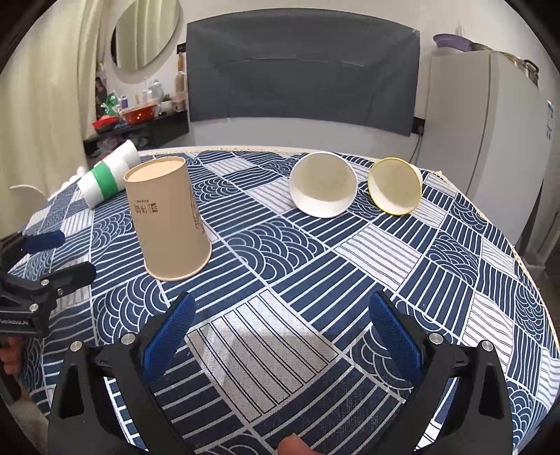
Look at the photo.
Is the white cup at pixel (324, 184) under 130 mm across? yes
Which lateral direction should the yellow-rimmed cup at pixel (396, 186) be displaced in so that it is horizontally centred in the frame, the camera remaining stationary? left
